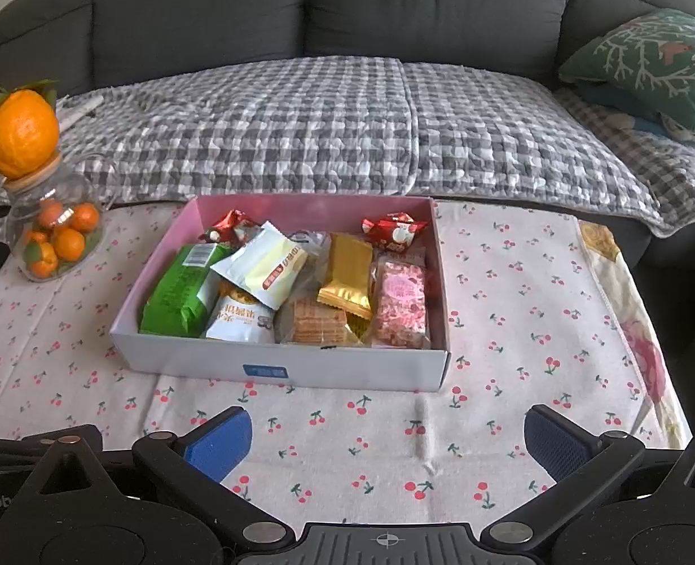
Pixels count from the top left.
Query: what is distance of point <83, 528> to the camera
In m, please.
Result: 0.050 m
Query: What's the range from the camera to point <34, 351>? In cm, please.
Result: 33.7 cm
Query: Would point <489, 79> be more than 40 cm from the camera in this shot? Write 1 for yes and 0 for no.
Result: 1
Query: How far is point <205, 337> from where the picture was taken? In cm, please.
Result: 28.5 cm
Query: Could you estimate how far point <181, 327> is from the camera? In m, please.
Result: 0.304 m
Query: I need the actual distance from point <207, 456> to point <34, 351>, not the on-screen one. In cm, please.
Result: 37.4 cm
